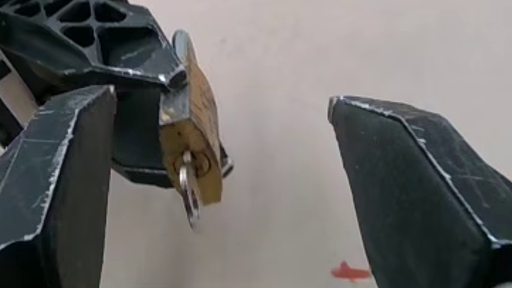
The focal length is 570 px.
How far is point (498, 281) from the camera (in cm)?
6.3
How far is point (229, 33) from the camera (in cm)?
35.7
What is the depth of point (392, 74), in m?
0.273
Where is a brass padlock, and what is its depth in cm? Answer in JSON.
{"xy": [189, 112], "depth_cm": 11.8}
